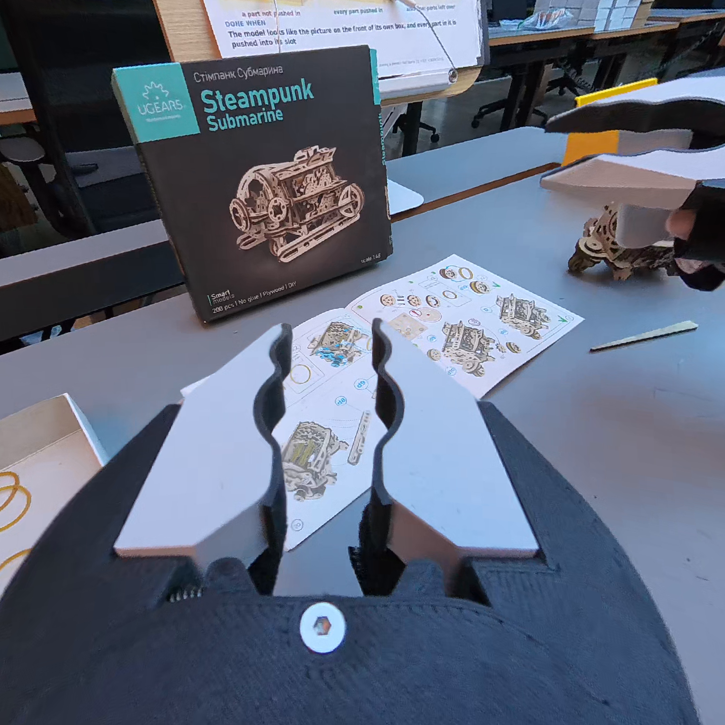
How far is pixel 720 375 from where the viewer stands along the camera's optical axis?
0.997 ft

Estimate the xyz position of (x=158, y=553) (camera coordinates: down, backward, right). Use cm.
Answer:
(3.1, -6.1, -3.4)

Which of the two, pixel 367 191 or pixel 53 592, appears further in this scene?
pixel 367 191

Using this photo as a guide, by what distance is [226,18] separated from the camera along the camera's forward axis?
0.29 metres

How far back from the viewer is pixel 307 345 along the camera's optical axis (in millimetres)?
300

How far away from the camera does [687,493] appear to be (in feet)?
0.77

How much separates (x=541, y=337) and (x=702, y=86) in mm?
169

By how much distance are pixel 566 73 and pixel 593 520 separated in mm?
5006

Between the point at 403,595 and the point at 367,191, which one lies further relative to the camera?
the point at 367,191

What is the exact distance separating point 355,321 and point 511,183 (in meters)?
0.39

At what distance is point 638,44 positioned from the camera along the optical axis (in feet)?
9.70

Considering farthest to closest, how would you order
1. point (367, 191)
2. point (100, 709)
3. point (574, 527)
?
point (367, 191), point (574, 527), point (100, 709)

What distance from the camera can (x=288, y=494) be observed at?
0.22m

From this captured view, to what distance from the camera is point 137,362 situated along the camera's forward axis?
286 mm

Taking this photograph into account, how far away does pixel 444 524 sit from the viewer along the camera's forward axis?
0.07 metres

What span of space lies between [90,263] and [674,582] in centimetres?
52.0

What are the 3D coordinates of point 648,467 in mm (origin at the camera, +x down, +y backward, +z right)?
(63, -244, 169)

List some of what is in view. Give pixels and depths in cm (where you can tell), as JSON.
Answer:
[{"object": "grey table", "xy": [620, 472], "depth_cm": 24.1}, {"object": "open booklet", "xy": [446, 328], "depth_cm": 32.2}, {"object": "kit box", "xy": [268, 179], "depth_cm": 29.2}, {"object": "wooden model", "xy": [610, 244]}, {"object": "thin wooden stick", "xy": [645, 335], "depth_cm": 32.8}]
